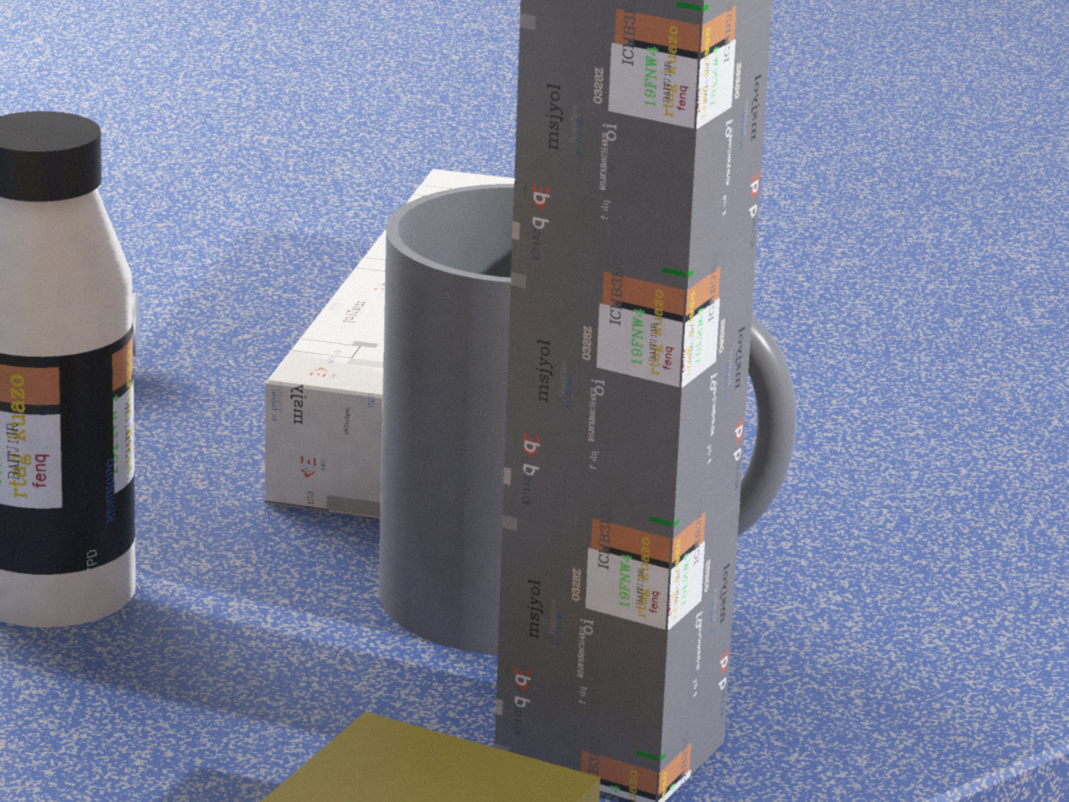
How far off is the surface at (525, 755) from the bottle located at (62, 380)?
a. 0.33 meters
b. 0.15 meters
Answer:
b. 0.15 meters
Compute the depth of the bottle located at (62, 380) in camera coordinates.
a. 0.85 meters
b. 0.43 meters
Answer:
a. 0.85 meters
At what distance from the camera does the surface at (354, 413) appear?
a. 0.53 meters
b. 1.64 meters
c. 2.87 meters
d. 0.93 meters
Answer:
d. 0.93 meters
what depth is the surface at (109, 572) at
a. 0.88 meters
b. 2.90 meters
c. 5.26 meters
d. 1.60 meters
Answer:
a. 0.88 meters
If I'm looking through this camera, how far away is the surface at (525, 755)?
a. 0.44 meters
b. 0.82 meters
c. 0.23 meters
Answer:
b. 0.82 meters
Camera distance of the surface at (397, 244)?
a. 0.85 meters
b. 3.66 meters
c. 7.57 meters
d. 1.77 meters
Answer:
a. 0.85 meters
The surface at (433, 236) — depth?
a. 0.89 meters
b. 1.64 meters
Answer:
a. 0.89 meters
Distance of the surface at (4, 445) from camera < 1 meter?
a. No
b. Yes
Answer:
b. Yes
